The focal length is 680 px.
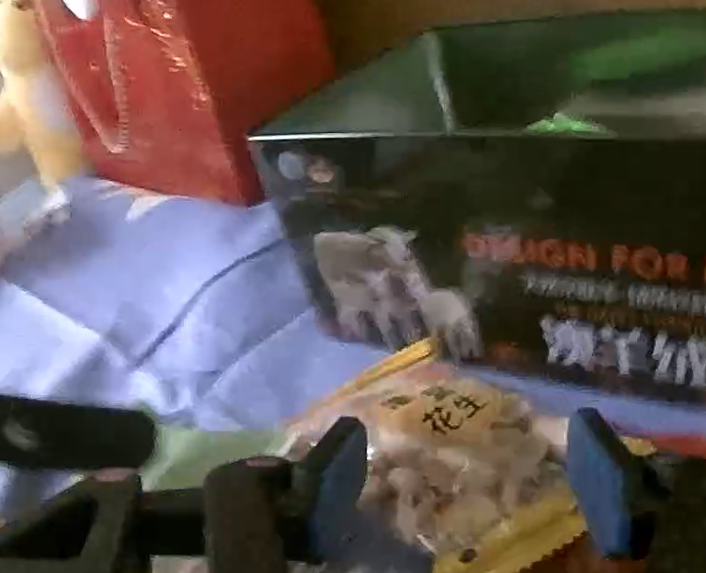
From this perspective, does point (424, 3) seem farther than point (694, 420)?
Yes

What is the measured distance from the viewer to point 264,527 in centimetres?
7.9

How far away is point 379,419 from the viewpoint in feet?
0.52

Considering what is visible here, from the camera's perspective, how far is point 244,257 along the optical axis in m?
0.32

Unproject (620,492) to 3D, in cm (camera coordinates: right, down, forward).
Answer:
(3.6, 2.9, 8.7)

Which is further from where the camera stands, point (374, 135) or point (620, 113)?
point (620, 113)

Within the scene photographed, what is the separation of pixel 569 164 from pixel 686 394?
71 mm

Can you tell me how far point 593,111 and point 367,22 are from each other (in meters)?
0.21

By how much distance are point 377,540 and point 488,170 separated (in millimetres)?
92

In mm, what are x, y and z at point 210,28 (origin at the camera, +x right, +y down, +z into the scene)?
(-81, -139, 352)

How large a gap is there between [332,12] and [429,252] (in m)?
0.29

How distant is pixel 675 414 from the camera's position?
170 mm

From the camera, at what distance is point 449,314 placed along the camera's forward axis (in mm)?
206

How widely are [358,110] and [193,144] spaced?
16.6 centimetres

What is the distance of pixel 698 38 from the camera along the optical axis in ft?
0.71

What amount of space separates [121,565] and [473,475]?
0.09 metres

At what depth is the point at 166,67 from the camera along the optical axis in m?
0.37

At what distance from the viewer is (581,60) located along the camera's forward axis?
0.832ft

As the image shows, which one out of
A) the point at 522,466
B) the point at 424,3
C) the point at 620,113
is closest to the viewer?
the point at 522,466

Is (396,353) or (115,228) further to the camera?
(115,228)

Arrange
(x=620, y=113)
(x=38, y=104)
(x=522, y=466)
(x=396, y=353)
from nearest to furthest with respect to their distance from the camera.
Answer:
(x=522, y=466), (x=396, y=353), (x=620, y=113), (x=38, y=104)

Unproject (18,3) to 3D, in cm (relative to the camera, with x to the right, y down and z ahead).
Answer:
(-27.2, -21.6, 46.2)

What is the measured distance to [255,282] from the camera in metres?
0.30
